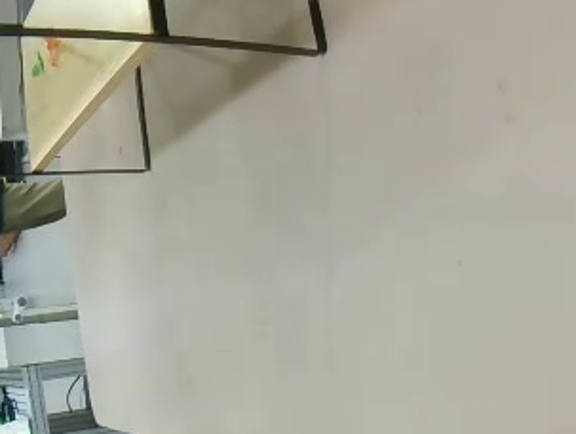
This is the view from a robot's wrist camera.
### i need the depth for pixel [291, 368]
25.8 inches.

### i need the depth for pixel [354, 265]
22.4 inches.

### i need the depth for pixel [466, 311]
18.5 inches.

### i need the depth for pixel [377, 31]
20.9 inches.

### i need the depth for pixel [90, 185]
43.9 inches.

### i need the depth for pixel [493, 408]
17.8 inches.

